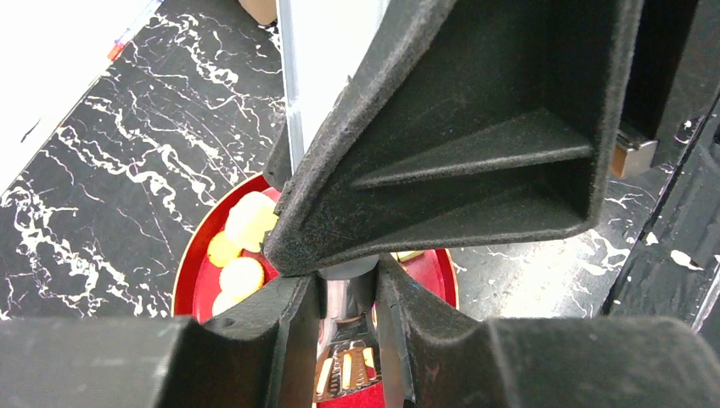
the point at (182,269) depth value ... 41cm
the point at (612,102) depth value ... 6cm
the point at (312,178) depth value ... 8cm
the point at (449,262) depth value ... 36cm
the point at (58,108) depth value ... 53cm
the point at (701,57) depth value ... 6cm
